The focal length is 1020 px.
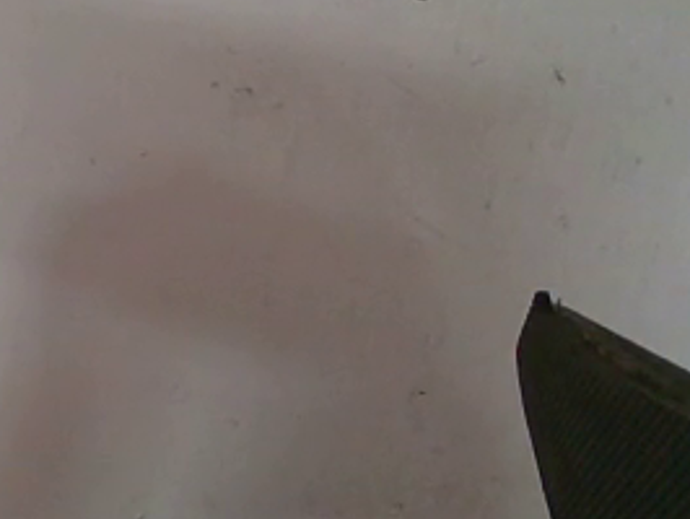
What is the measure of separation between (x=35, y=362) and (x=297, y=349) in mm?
50

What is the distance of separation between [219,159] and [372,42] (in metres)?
0.04

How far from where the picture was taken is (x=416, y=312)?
19.6 cm

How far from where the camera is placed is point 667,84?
0.21 m

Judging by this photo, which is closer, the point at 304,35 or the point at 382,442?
the point at 382,442

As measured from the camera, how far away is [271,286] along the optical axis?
0.646 feet

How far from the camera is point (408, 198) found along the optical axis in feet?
0.67

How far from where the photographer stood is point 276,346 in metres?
0.19

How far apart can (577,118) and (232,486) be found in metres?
0.10

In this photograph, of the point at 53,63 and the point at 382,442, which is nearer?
the point at 382,442

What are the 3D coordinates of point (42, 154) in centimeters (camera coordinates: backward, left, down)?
(-20.5, 6.3, -2.2)

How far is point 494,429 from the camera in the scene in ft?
0.62

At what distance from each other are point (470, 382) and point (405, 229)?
3.2 centimetres

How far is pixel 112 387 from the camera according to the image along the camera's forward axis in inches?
7.49

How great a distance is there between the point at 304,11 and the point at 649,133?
74 mm

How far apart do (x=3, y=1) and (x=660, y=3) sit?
14.0 cm

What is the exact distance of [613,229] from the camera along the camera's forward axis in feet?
0.66

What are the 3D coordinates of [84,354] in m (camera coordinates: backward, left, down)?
(-0.192, 0.050, 0.018)

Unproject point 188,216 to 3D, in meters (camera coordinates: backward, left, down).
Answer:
(-0.201, 0.031, -0.009)

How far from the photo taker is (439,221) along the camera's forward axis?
20.2 cm
